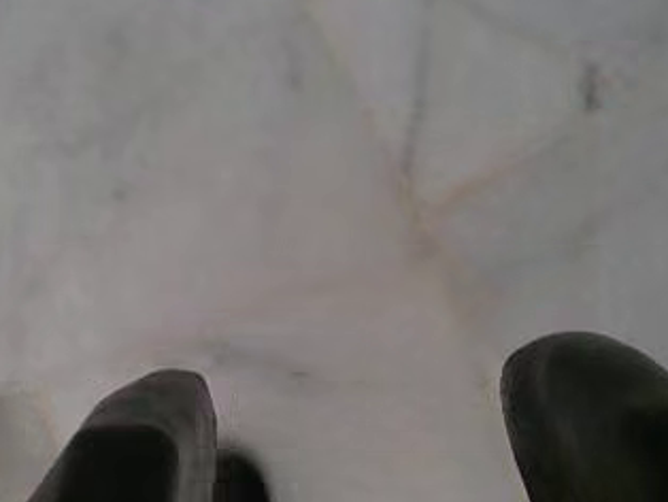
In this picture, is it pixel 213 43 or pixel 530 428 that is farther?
pixel 213 43

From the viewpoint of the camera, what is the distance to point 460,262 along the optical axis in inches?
26.04

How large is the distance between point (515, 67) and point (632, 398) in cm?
63.2

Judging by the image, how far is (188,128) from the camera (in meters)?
0.660

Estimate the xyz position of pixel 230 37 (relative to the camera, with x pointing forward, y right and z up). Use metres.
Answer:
(0.672, -0.080, 0.162)

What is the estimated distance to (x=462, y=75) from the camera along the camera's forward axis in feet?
2.237

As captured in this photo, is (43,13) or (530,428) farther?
(43,13)

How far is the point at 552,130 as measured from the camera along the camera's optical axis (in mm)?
682

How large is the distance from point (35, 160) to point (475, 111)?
335 millimetres

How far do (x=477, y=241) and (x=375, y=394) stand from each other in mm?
137

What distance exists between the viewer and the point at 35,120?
2.133ft

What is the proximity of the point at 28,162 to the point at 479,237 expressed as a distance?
1.132 feet

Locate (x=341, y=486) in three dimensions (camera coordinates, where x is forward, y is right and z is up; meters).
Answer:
(0.628, 0.005, -0.173)

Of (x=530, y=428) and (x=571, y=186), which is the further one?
(x=571, y=186)

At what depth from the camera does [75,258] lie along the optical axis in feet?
2.094

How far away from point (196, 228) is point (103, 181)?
8.0 centimetres

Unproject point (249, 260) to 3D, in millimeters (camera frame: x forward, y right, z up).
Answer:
(649, -64, -8)

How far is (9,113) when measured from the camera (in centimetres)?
64.9

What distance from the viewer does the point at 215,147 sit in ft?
2.163

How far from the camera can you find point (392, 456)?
2.083ft

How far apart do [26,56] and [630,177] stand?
466 millimetres
